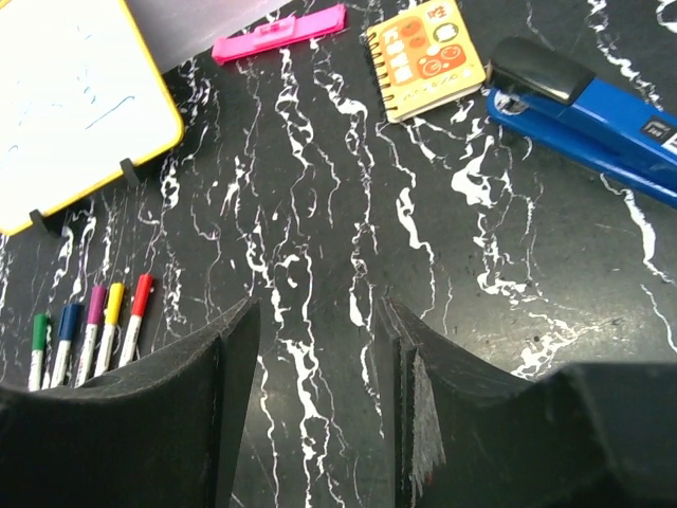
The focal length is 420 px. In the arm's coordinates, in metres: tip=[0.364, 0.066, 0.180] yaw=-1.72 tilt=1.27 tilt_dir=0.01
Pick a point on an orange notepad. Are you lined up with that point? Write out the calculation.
Orange notepad: pixel (426, 60)
Spot straight below the gripper: (429, 354)
Error right in the picture ≈ 0.023 m
Error up in the picture ≈ 0.238 m
Picture right, in the arm's axes = (cos(yaw), sin(yaw)) = (cos(-1.72), sin(-1.72)) = (-0.149, -0.989)
Picture up, in the arm's axes = (-sin(yaw), cos(yaw)) = (0.989, -0.149)
Move = error right × picture right + error up × picture up = 0.023 × (-0.149, -0.989) + 0.238 × (0.989, -0.149) = (0.232, -0.058) m
New position = tip + move = (0.364, 0.066) + (0.232, -0.058) = (0.596, 0.008) m
Length of the move = √(0.232² + (-0.058)²) = 0.239 m
Lined up (within 0.02 m)? 0.239 ≥ 0.02, so no
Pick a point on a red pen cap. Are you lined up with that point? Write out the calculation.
Red pen cap: pixel (144, 285)
Spot straight below the gripper: (429, 354)
Error right in the picture ≈ -0.276 m
Error up in the picture ≈ 0.082 m
Picture right, in the arm's axes = (cos(yaw), sin(yaw)) = (cos(-1.72), sin(-1.72)) = (-0.149, -0.989)
Picture up, in the arm's axes = (-sin(yaw), cos(yaw)) = (0.989, -0.149)
Move = error right × picture right + error up × picture up = -0.276 × (-0.149, -0.989) + 0.082 × (0.989, -0.149) = (0.122, 0.261) m
New position = tip + move = (0.364, 0.066) + (0.122, 0.261) = (0.486, 0.327) m
Length of the move = √(0.122² + 0.261²) = 0.288 m
Lined up (within 0.02 m)? 0.288 ≥ 0.02, so no
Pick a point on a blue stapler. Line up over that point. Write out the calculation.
Blue stapler: pixel (544, 95)
Spot straight below the gripper: (429, 354)
Error right in the picture ≈ 0.097 m
Error up in the picture ≈ 0.146 m
Picture right, in the arm's axes = (cos(yaw), sin(yaw)) = (cos(-1.72), sin(-1.72)) = (-0.149, -0.989)
Picture up, in the arm's axes = (-sin(yaw), cos(yaw)) = (0.989, -0.149)
Move = error right × picture right + error up × picture up = 0.097 × (-0.149, -0.989) + 0.146 × (0.989, -0.149) = (0.130, -0.118) m
New position = tip + move = (0.364, 0.066) + (0.130, -0.118) = (0.494, -0.052) m
Length of the move = √(0.130² + (-0.118)²) = 0.176 m
Lined up before the move (within 0.02 m)? 0.176 ≥ 0.02, so no
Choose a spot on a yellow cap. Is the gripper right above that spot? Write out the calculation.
Yellow cap: pixel (116, 291)
Spot straight below the gripper: (429, 354)
Error right in the picture ≈ -0.315 m
Error up in the picture ≈ 0.080 m
Picture right, in the arm's axes = (cos(yaw), sin(yaw)) = (cos(-1.72), sin(-1.72)) = (-0.149, -0.989)
Picture up, in the arm's axes = (-sin(yaw), cos(yaw)) = (0.989, -0.149)
Move = error right × picture right + error up × picture up = -0.315 × (-0.149, -0.989) + 0.080 × (0.989, -0.149) = (0.126, 0.300) m
New position = tip + move = (0.364, 0.066) + (0.126, 0.300) = (0.490, 0.366) m
Length of the move = √(0.126² + 0.300²) = 0.325 m
Lined up (within 0.02 m)? 0.325 ≥ 0.02, so no
